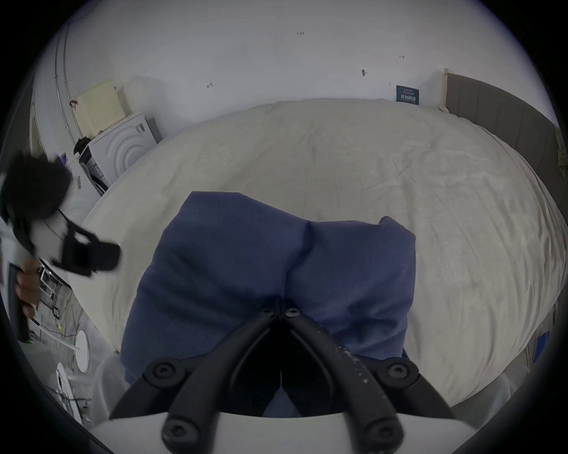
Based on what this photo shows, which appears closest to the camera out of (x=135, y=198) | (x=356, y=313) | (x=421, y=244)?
(x=356, y=313)

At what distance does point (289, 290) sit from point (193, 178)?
0.289 m

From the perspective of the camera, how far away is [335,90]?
0.775m

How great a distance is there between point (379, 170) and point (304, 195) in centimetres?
12.0

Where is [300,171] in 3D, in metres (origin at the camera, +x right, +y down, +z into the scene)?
(0.023, -0.078, 0.231)

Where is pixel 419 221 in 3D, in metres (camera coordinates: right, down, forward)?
(0.146, -0.006, 0.145)

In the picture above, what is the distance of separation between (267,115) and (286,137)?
0.320 meters

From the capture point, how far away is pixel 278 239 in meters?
0.116

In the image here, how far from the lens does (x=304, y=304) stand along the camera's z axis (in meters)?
0.094

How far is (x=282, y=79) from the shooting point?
2.513 ft

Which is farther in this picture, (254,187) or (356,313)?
(254,187)

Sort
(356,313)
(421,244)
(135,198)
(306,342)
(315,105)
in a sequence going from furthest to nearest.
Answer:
(315,105), (135,198), (421,244), (356,313), (306,342)

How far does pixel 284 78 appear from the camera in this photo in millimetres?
759

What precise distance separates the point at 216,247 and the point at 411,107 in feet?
3.223

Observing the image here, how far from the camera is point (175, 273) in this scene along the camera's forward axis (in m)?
0.106

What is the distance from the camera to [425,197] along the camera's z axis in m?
0.162

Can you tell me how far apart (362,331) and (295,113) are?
61.9 cm

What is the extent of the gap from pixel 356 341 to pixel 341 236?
7.0cm

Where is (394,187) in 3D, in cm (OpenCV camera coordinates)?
(14.0, -5.0, 18.2)

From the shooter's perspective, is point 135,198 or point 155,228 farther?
point 135,198

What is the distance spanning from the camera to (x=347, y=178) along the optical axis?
20.6 cm

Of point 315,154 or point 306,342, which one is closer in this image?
point 306,342

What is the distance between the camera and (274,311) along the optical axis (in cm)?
8.8
